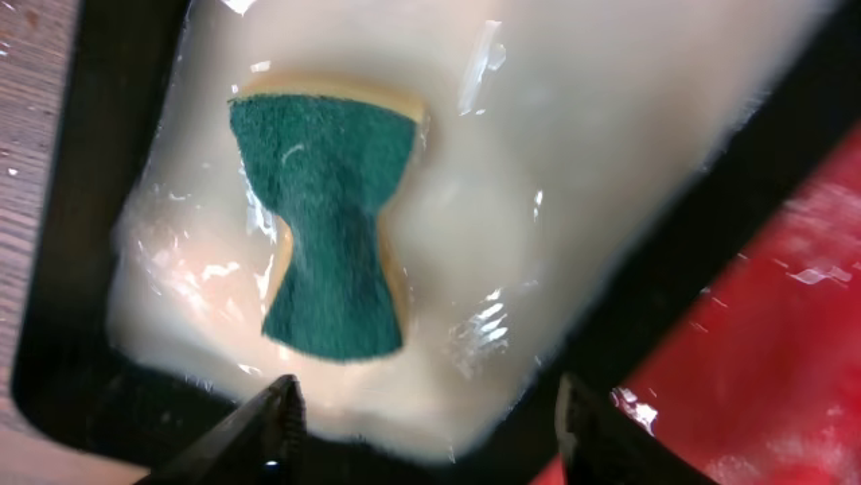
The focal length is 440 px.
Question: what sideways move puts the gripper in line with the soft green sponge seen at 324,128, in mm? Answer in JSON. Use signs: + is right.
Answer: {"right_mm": -30}

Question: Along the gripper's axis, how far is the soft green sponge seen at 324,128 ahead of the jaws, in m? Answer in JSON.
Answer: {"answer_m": 0.054}

